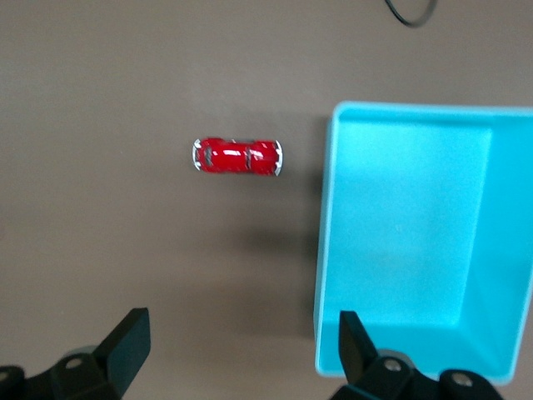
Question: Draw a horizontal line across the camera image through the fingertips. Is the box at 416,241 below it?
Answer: no

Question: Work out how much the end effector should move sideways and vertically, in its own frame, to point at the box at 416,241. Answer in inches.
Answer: right by 8.9, down by 1.2

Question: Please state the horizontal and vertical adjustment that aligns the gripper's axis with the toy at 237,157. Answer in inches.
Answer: left by 1.0, up by 3.4

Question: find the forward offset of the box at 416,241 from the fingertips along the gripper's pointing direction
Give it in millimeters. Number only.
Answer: 291

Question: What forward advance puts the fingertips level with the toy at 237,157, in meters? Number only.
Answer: 0.245

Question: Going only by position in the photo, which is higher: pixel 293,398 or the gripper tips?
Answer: the gripper tips

